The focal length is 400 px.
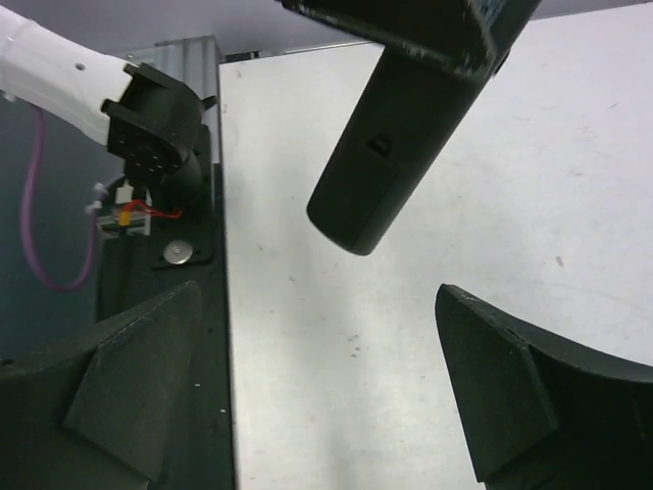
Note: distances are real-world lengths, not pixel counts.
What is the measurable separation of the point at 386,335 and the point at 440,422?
8.8 centimetres

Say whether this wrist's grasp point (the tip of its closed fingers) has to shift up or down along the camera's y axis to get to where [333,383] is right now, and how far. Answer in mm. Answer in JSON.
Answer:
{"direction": "down", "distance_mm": 109}

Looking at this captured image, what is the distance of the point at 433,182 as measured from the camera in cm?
47.1

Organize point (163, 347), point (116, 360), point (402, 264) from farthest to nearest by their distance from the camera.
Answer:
point (402, 264) → point (163, 347) → point (116, 360)

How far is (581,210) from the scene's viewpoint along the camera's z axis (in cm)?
44.3

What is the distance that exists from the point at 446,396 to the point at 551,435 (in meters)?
0.304

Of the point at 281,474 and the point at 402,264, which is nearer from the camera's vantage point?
the point at 281,474

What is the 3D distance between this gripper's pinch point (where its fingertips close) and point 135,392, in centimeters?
6.9

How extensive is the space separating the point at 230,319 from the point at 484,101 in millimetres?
425

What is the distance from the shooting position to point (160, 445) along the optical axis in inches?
4.58

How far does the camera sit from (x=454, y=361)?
13.0cm

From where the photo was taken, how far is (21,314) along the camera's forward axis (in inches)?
16.28

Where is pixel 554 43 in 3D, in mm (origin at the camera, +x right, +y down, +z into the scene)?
(337, -293, 582)

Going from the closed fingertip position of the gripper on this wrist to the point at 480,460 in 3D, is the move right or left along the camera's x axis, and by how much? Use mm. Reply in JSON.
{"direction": "right", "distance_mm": 46}

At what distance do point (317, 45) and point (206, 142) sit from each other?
0.930 ft

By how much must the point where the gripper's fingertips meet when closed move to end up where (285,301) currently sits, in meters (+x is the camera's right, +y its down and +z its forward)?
(-0.037, 0.040, 0.259)

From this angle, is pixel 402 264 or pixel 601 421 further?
pixel 402 264

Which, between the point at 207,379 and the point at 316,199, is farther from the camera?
the point at 207,379

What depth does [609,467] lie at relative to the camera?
6.5 centimetres

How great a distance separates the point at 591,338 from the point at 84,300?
0.507 meters

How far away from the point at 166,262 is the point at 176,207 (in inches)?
2.54

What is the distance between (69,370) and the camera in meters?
0.075

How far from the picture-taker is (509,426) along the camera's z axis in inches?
3.68

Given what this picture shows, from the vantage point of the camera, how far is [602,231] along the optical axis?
430mm

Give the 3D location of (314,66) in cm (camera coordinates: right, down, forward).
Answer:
(-1.4, -25.6, 58.1)

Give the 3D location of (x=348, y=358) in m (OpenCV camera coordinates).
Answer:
(0.023, 0.108, 0.377)

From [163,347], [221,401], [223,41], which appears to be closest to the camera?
[163,347]
